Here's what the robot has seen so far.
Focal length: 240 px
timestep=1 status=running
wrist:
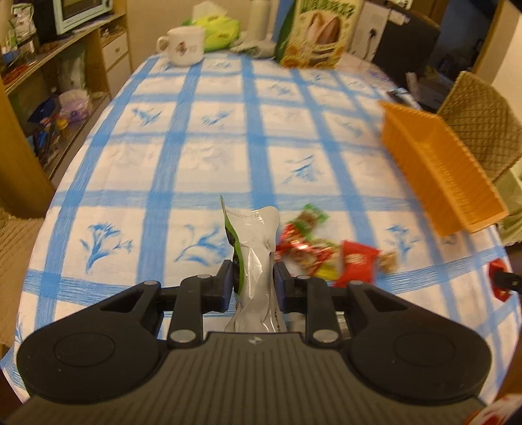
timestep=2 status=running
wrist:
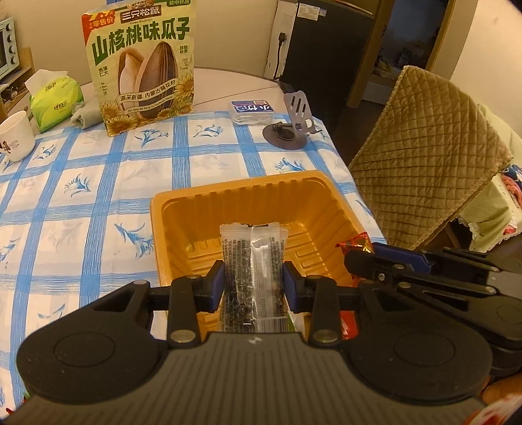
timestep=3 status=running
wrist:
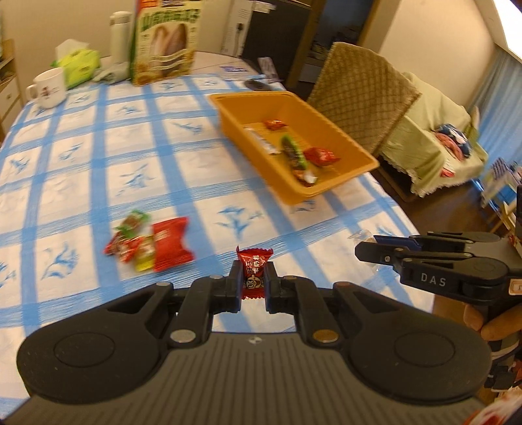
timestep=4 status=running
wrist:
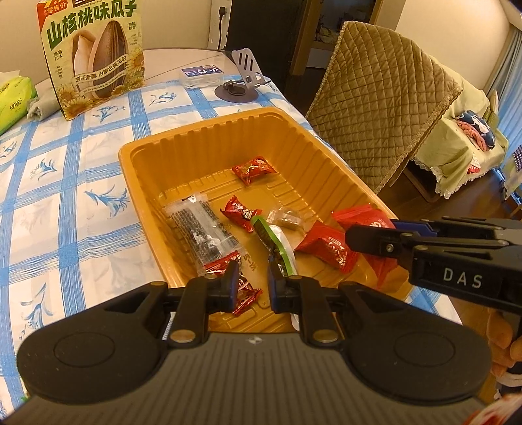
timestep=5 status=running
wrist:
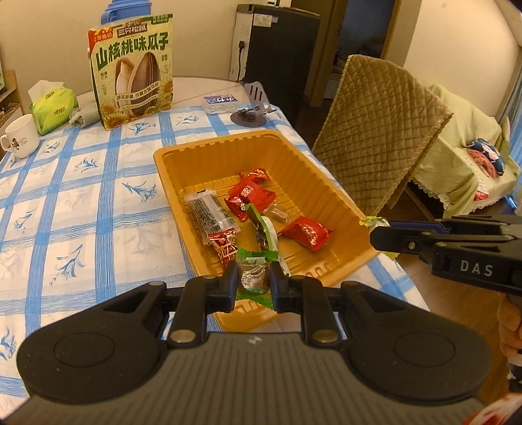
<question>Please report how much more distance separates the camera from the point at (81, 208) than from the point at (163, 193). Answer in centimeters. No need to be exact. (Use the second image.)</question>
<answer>5</answer>
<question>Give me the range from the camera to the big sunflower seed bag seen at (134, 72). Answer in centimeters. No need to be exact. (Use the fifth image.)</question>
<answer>43</answer>
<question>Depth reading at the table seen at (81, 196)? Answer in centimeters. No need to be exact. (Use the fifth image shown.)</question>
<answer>34</answer>
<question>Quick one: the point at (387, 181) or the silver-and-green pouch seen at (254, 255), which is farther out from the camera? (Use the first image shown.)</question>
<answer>point at (387, 181)</answer>
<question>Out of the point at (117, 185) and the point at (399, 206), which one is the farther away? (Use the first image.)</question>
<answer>point at (399, 206)</answer>
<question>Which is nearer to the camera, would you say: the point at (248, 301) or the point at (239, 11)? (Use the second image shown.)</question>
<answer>point at (248, 301)</answer>
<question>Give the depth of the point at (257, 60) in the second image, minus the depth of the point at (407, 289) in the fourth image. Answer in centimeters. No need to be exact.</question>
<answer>84</answer>
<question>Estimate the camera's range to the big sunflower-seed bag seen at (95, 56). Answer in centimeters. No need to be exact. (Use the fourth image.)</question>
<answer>30</answer>
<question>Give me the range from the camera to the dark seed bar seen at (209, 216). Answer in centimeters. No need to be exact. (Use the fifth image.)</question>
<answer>32</answer>
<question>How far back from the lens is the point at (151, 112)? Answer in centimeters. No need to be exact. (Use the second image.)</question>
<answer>42</answer>
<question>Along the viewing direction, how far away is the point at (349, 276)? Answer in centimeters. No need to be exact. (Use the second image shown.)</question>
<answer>26</answer>
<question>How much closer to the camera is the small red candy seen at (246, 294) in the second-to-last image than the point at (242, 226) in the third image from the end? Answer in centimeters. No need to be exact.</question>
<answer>12</answer>
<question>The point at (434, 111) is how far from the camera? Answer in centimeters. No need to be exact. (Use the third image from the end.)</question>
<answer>199</answer>
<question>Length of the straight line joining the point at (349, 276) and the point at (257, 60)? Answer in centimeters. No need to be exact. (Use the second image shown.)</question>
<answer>108</answer>
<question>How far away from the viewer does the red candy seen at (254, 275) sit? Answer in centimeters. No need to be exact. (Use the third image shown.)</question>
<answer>14</answer>
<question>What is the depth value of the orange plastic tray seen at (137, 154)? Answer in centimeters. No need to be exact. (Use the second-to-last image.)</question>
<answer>23</answer>
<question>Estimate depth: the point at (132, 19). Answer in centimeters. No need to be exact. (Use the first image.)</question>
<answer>90</answer>
